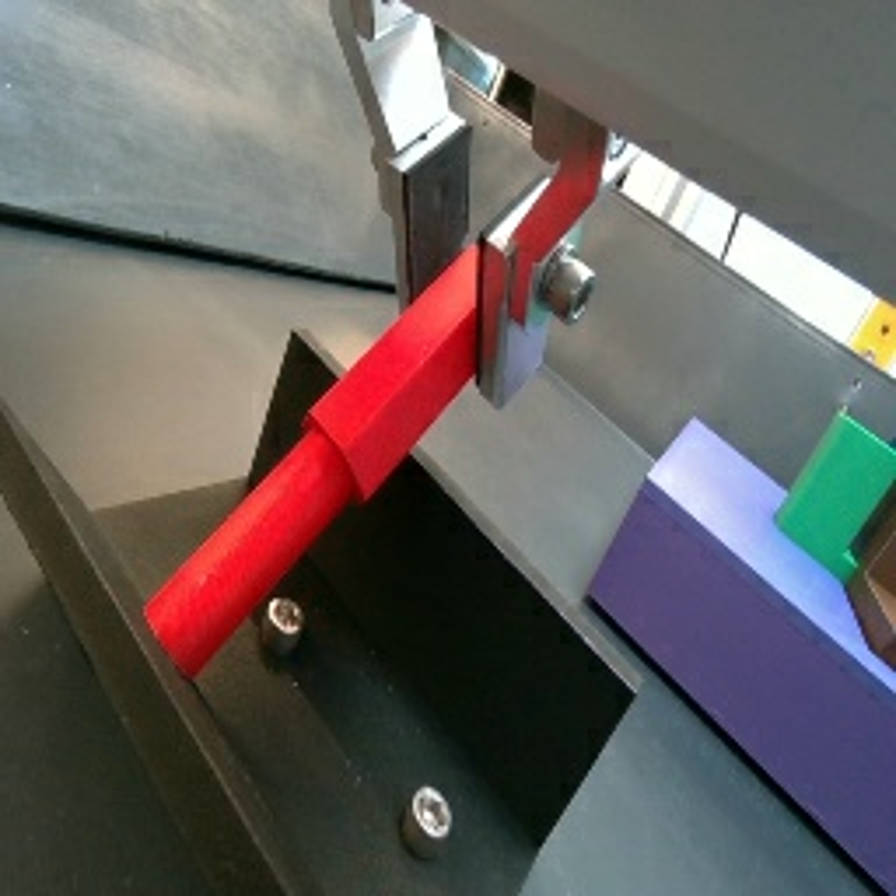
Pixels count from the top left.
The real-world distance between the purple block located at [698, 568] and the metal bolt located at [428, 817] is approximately 16 cm.
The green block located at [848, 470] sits 28 cm from the camera.
